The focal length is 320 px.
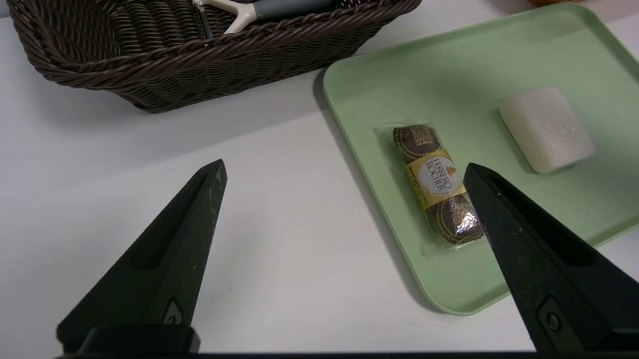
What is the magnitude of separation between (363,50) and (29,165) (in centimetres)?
34.4

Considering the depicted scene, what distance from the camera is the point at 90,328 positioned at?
0.201 feet

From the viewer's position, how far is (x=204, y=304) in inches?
9.82

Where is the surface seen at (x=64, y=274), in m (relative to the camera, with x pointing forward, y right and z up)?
(0.246, -0.197, -0.072)

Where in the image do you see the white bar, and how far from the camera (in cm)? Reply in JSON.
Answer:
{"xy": [547, 128], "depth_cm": 31.4}

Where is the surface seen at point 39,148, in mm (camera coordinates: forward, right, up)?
(280, -246, 29)

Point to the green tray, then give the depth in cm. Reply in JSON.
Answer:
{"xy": [449, 65], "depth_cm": 36.7}

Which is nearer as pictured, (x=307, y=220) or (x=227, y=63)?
(x=227, y=63)

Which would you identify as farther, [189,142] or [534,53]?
[534,53]

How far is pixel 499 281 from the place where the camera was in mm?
280

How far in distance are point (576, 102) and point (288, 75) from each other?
0.331 meters

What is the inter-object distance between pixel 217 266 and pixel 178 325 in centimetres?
21.2

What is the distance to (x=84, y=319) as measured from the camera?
62 mm

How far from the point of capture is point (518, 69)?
377 millimetres

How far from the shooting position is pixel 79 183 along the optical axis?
273 mm

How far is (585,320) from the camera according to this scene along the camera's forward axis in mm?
66

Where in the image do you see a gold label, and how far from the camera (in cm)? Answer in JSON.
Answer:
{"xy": [436, 182], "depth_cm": 27.4}

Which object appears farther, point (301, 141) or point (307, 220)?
point (301, 141)

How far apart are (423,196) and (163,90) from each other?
23.4cm

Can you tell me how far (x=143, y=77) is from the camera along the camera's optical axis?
21.1cm
